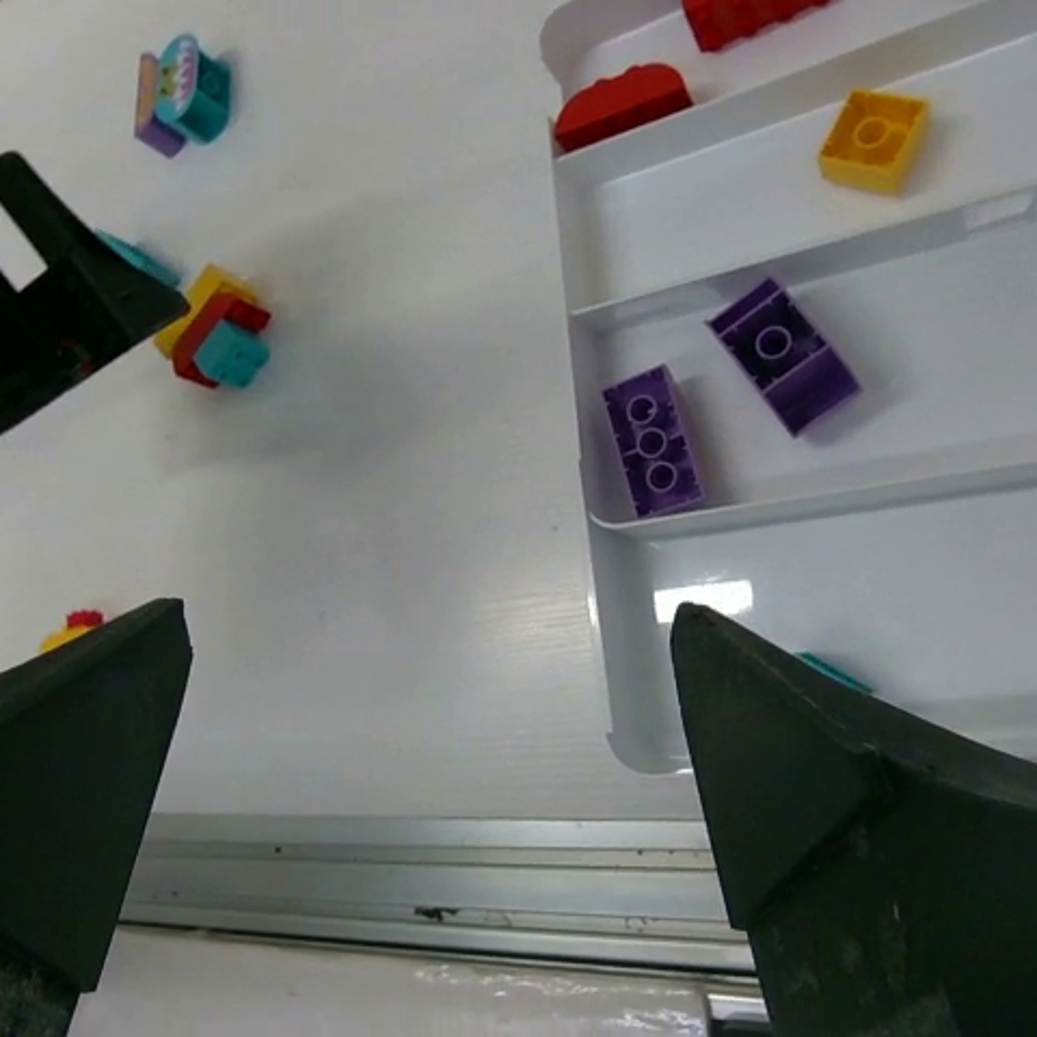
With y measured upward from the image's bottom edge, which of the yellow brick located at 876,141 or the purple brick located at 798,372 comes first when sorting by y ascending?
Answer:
The purple brick.
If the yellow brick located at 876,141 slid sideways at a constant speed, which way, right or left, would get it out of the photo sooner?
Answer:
Right.
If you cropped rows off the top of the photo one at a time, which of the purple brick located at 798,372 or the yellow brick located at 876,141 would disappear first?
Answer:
The yellow brick.
